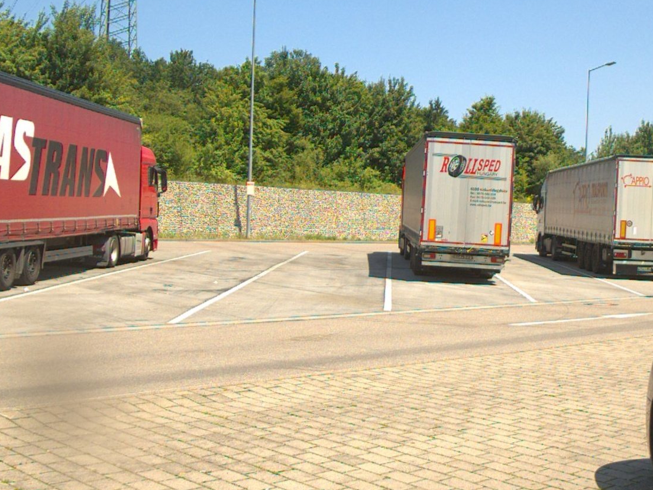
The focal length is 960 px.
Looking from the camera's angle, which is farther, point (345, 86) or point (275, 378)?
point (345, 86)

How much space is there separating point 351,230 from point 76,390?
44930 mm

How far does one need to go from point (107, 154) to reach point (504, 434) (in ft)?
65.7

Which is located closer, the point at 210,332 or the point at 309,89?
the point at 210,332

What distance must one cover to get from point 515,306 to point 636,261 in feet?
42.8

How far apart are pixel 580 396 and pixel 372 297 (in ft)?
42.9

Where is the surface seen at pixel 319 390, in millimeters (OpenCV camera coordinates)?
(-55, 1204, 8331)

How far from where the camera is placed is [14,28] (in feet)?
152

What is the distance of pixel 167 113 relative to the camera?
181ft

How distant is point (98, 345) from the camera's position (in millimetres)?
12640

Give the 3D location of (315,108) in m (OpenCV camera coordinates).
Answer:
(-0.65, -7.76, 57.29)

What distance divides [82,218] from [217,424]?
17605 mm

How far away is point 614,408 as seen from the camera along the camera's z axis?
7808 millimetres

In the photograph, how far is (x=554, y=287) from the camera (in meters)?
26.4

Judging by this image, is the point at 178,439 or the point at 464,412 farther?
the point at 464,412

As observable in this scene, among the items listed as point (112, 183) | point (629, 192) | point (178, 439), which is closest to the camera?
point (178, 439)

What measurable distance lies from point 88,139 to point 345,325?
10.8m

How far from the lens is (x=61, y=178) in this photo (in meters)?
22.0

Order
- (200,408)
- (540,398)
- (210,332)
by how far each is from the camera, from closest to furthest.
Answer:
(200,408) < (540,398) < (210,332)

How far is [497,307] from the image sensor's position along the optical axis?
20.3 m

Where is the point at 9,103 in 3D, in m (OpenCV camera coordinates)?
(-6.07, -2.58, 18.91)

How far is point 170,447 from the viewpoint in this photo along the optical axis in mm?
6306

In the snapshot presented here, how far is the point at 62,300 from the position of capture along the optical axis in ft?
60.6
